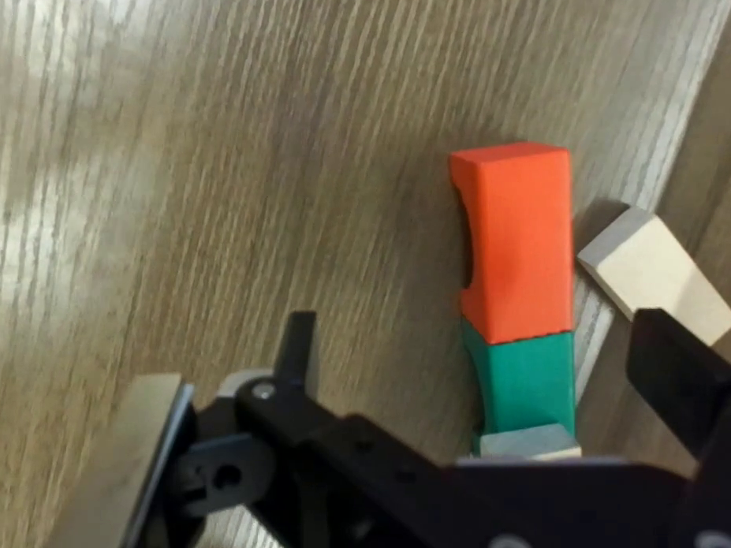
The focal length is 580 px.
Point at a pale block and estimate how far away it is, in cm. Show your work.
Location: (658, 276)
Edges: (604, 225), (712, 344)
Apparent span = √((712 - 604)² + (344 - 225)²) = 161 px
Physical span ≈ 6.4 cm
Depth = focal length · physical span / apparent span = 580 · 6.4 / 161 = 23.1 cm
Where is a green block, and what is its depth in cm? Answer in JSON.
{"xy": [532, 374], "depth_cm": 19.5}
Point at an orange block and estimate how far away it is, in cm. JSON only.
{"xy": [524, 240], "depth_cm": 18.1}
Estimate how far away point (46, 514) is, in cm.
21.4
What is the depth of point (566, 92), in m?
0.20
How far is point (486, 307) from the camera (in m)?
0.19
